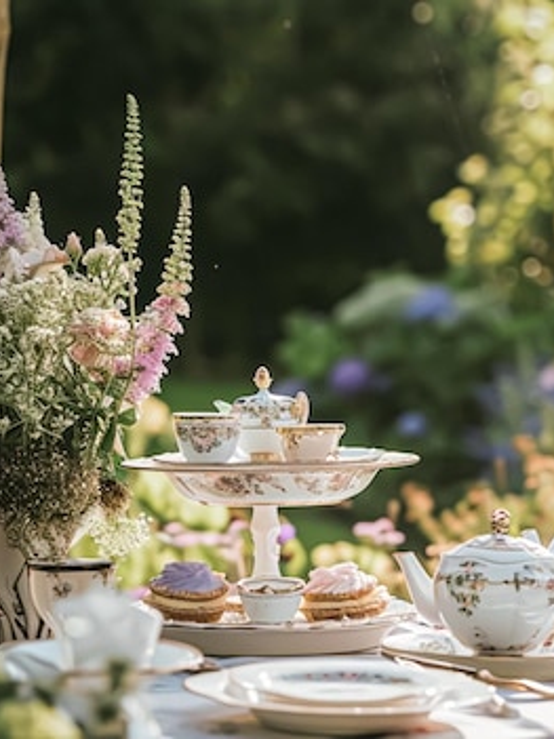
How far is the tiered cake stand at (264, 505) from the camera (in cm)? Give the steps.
Edges: (123, 463), (417, 463)
Real span ≈ 36.5 cm
Apparent span = 417 - 123 = 294 px
Focal length ≈ 1840 px
Depth = focal length × real span / apparent span = 1840 × 36.5 / 294 = 228.4 cm
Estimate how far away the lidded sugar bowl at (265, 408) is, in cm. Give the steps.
Edges: (302, 391), (254, 460)
Real span ≈ 10.9 cm
Apparent span = √((302 - 254)² + (460 - 391)²) = 84 px
Depth = focal length × real span / apparent span = 1840 × 10.9 / 84 = 238.8 cm
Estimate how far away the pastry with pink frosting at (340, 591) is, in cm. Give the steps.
Edges: (302, 601), (389, 596)
Real span ≈ 10.4 cm
Apparent span = √((389 - 302)² + (601 - 596)²) = 87 px
Depth = focal length × real span / apparent span = 1840 × 10.4 / 87 = 220.0 cm
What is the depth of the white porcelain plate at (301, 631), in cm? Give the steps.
Edges: (160, 636), (413, 617)
Real span ≈ 29.3 cm
Apparent span = √((413 - 160)² + (636 - 617)²) = 254 px
Depth = focal length × real span / apparent span = 1840 × 29.3 / 254 = 212.3 cm
